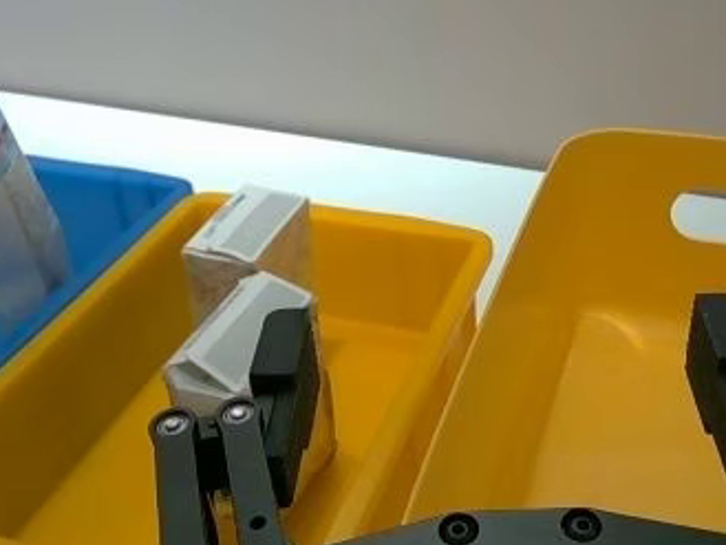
Of the point at (665, 182) and the point at (477, 378), which lies nearer to the camera?
=> The point at (477, 378)
Please give distance of the point at (413, 175) from the point at (665, 182).
=> Approximately 9.9 inches
What's the camera's distance to the point at (49, 389)?
=> Approximately 16.0 inches
